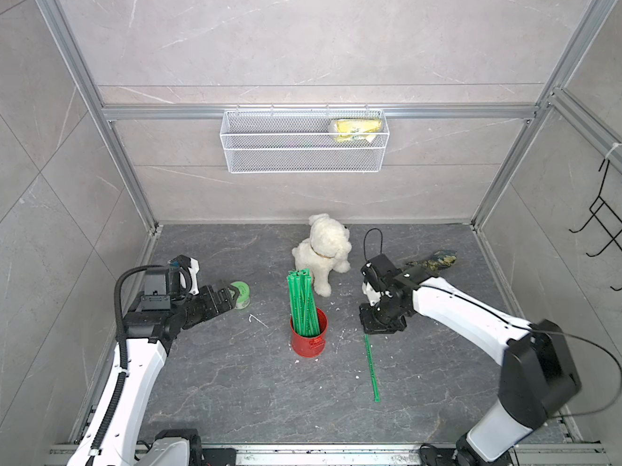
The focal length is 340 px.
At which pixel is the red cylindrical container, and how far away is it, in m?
(308, 346), 0.853 m
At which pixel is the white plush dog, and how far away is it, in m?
(326, 251), 0.945 m
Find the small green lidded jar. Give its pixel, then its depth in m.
(243, 296), 0.991 m
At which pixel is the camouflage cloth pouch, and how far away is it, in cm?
(441, 260), 107.3 cm
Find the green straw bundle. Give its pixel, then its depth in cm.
(306, 319), 86.3 cm
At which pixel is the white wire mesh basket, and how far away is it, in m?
(350, 141), 0.909 m
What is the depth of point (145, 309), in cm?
59.3
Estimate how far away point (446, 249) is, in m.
1.158
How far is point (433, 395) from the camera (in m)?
0.857
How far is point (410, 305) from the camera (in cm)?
63.2
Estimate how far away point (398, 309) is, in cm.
70.0
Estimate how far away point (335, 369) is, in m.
0.896
